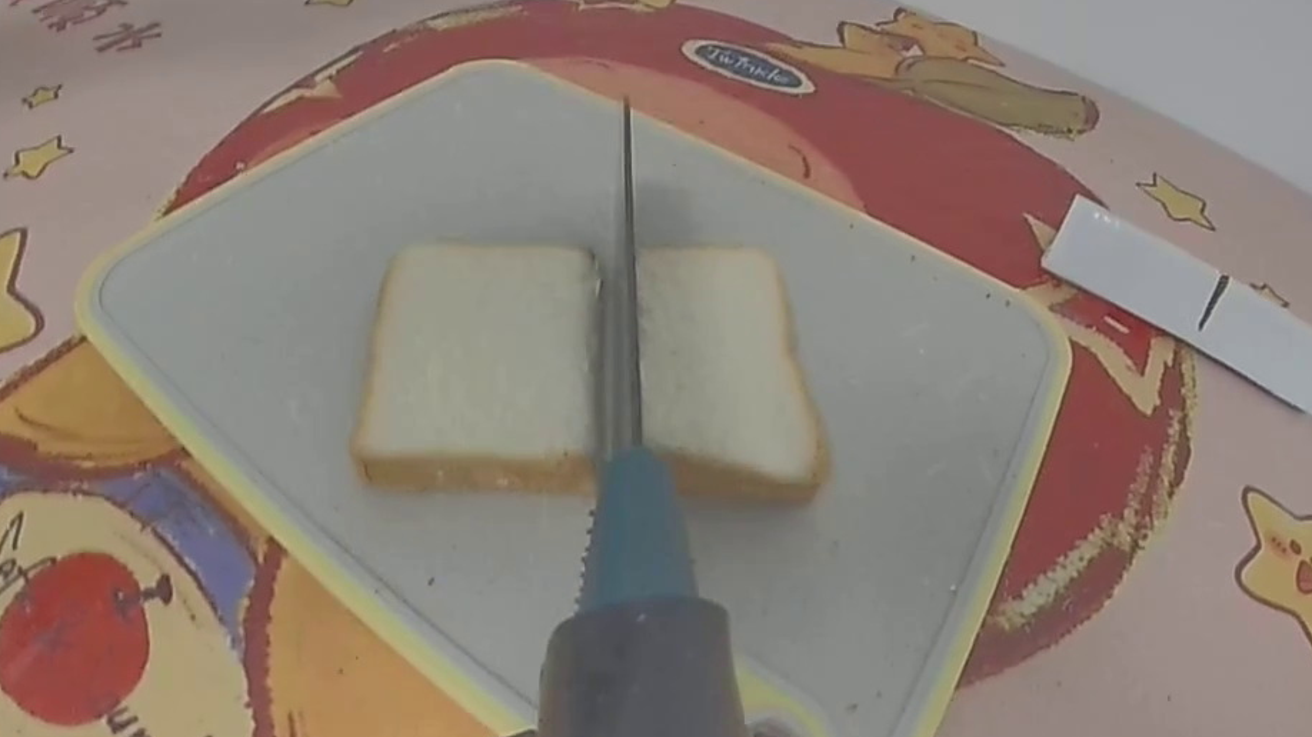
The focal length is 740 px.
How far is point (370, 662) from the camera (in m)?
0.14
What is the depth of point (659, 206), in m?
0.24
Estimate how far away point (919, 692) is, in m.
0.14
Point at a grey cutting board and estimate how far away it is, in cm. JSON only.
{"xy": [239, 313], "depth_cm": 19.2}
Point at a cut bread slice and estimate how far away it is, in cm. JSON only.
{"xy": [733, 419], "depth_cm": 17.2}
